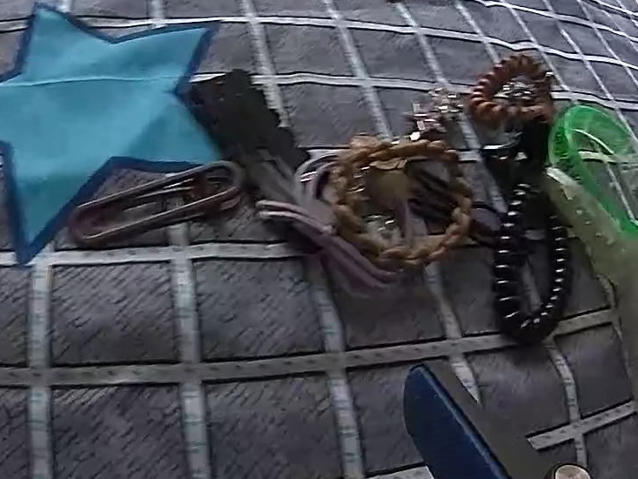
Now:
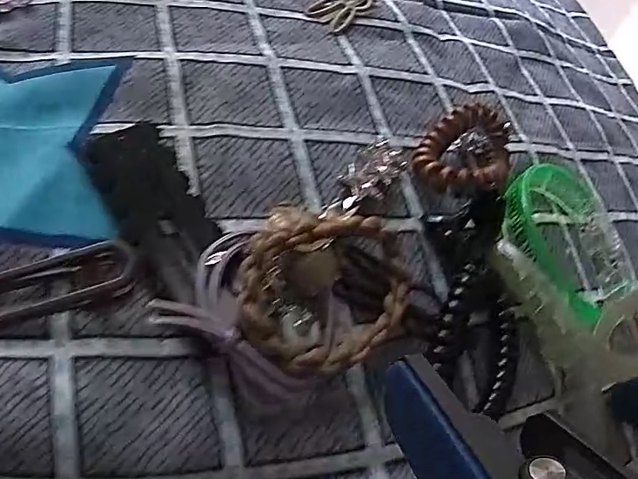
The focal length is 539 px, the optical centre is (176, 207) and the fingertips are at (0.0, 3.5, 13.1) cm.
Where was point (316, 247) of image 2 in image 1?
[392, 165]
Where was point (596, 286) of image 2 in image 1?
out of view
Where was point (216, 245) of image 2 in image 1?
[306, 165]
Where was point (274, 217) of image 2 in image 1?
[355, 143]
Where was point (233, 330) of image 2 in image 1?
[330, 227]
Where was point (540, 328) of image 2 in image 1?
[589, 245]
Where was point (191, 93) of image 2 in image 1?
[274, 49]
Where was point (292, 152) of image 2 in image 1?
[364, 96]
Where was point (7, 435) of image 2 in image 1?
[133, 327]
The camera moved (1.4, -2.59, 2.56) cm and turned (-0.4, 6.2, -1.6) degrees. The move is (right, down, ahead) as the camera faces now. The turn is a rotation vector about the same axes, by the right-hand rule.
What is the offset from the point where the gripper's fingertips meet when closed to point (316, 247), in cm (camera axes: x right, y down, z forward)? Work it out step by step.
Same point in image 1: (392, 165)
Lens distortion: large, but it has little effect on this depth
Corrected for the turn = (392, 165) rotated by (0.4, -6.2, 1.6) degrees = (328, 168)
Shift in y = 168 − 247 = -79 px
Pixels from centre = 168 − 207 = -39 px
Depth = (focal length × move down − pixels from centre × move ahead) ÷ shift = (539 × (-2.59) − (-39) × 2.56) ÷ (-79) = (-1396.01 − (-99.84)) ÷ (-79) = -1296.17 ÷ (-79) = 16.4 cm
Right of the camera = (x − centre x) × depth ÷ focal length = (316 − 176) × 16.4 ÷ 539 = 4.3 cm
Down from the camera = (y − centre y) × depth ÷ focal length = (247 − 207) × 16.4 ÷ 539 = 1.2 cm
From the fingertips = (right, down, depth) − fingertips = (4.3, 1.2, 16.4) − (0.0, 3.5, 13.1) = (4.3, -2.3, 3.3) cm
Between the fingers? no
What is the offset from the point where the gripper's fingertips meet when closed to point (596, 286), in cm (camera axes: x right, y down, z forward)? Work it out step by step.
Same point in image 1: out of view, so can't triangulate
Depth by eye ≈ 18.4 cm
Right of the camera ≈ 18.7 cm
Down from the camera ≈ 3.5 cm
From the fingertips = (right, down, depth) − fingertips = (18.7, 3.5, 18.4) − (0.0, 3.5, 13.1) = (18.7, 0.0, 5.3) cm
Between the fingers? no
